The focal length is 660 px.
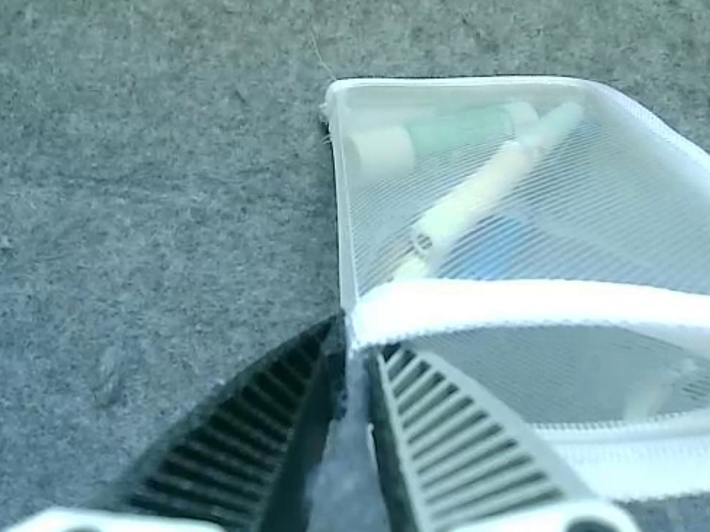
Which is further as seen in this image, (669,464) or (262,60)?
(262,60)

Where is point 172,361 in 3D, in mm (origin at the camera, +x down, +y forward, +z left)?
(42, 294, 80)

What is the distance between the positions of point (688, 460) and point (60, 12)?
1.052 ft

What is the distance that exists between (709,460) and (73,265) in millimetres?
265

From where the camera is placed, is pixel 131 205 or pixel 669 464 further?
pixel 131 205

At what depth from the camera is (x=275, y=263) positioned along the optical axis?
0.976 feet

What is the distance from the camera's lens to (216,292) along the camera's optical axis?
0.30m

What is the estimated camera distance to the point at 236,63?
308 millimetres

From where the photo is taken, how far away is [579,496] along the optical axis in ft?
0.26

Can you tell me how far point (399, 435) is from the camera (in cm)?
10.0

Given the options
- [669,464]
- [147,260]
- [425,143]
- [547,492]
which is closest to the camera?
[547,492]

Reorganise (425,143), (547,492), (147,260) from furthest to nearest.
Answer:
(147,260), (425,143), (547,492)

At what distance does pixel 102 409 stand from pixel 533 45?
255mm

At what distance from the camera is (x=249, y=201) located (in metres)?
0.30

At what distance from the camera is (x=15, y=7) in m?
0.32

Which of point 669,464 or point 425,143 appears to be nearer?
point 669,464

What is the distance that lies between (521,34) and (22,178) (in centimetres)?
24.2

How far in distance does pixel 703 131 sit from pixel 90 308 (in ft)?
0.95

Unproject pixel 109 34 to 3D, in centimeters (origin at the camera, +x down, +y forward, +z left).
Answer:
(-11.1, 31.2, 11.7)

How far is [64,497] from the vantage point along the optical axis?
0.952 feet

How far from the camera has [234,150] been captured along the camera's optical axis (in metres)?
0.30

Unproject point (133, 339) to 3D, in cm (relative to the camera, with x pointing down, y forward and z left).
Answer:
(3.2, 29.6, 9.8)

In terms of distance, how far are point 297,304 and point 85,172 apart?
116mm
